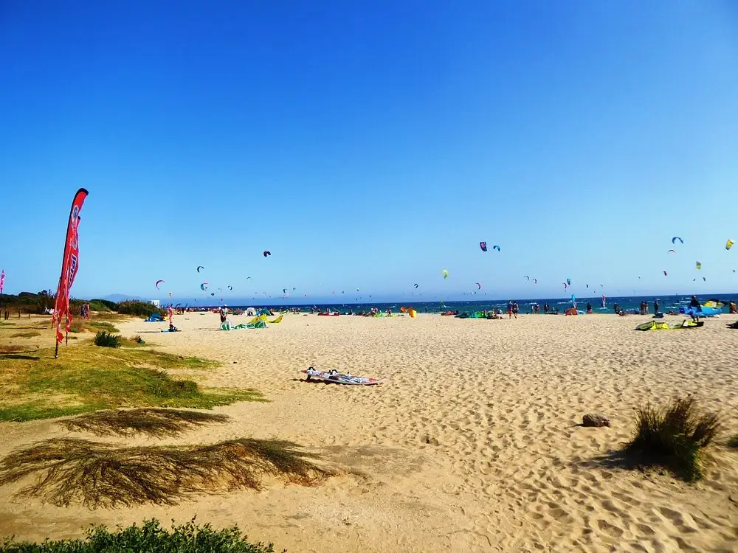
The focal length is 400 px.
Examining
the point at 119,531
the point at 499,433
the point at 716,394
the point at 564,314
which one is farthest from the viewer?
the point at 564,314

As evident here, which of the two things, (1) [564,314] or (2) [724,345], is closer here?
(2) [724,345]

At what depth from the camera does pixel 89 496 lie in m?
3.73

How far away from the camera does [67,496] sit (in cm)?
370

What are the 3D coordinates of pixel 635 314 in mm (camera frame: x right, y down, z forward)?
(28577, 4082, 43312)

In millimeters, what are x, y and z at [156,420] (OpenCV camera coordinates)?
(-3232, 2190, 6121)

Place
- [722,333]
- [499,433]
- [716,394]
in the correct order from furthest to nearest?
1. [722,333]
2. [716,394]
3. [499,433]

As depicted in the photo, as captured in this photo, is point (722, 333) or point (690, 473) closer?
point (690, 473)

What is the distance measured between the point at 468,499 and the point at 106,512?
12.2ft

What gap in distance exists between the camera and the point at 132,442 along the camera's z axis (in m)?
5.30

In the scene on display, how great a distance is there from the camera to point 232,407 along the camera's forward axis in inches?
324

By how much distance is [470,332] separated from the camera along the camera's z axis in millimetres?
24938

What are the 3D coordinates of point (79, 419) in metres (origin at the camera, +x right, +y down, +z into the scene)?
(-4.16, 2.05, 5.79)

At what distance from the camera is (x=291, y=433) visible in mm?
6863

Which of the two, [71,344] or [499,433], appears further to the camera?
[71,344]

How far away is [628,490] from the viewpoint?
4.78 meters

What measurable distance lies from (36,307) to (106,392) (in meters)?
34.1

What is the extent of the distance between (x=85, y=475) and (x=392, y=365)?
1030cm

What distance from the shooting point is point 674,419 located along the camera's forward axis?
17.6 ft

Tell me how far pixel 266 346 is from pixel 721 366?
55.0 feet

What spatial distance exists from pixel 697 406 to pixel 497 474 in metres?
4.77

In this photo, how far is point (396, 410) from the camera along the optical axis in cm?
842

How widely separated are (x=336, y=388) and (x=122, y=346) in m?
8.98
